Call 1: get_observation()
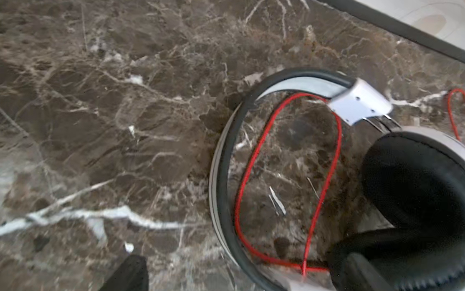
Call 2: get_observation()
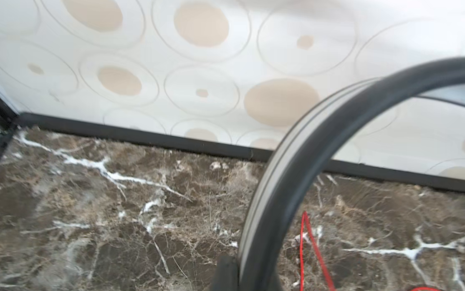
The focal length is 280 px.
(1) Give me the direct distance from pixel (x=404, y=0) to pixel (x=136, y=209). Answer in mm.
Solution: 393 millimeters.
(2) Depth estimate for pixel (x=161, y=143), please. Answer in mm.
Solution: 463 millimeters.
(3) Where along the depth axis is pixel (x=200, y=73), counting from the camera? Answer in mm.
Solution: 349 millimeters.
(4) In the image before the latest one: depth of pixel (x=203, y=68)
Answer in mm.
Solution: 221 millimeters.
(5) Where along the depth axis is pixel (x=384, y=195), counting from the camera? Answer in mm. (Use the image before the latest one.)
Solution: 252 millimeters.
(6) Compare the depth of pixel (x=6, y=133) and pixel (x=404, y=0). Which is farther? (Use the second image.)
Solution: Pixel (x=6, y=133).
